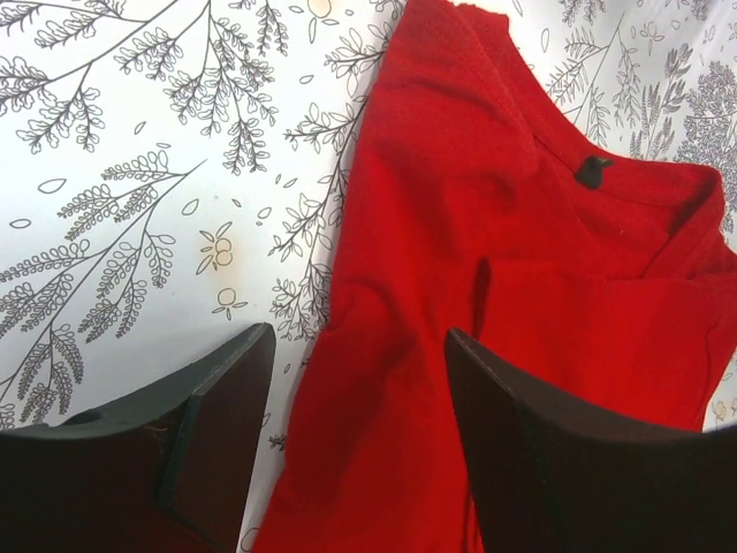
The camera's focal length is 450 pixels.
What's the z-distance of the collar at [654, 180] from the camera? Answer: 23.9 cm
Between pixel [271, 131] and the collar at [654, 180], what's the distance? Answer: 20.7 cm
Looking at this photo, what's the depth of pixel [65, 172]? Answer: 12.6 cm
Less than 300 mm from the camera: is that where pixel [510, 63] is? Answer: yes
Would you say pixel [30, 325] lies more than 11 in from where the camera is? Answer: no
